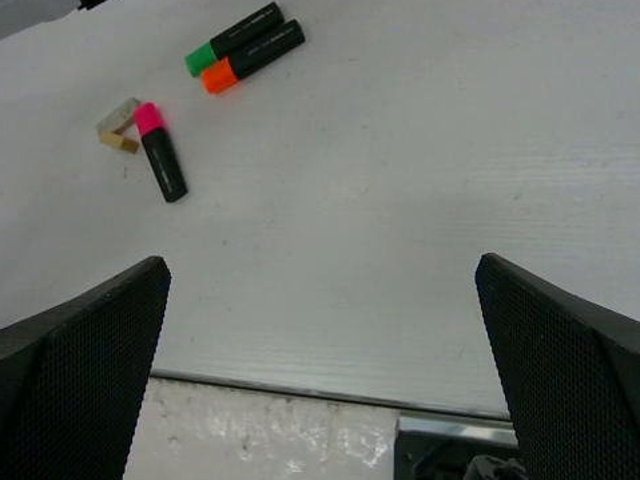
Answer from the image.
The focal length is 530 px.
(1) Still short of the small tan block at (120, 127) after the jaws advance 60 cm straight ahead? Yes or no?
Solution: no
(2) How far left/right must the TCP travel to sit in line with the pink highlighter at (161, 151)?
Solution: 15.7 cm to the left
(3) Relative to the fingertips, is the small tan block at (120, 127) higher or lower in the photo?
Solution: higher
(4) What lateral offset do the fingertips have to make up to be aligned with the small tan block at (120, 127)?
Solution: 21.0 cm to the left
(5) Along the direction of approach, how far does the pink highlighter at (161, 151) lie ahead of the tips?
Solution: 26.8 cm
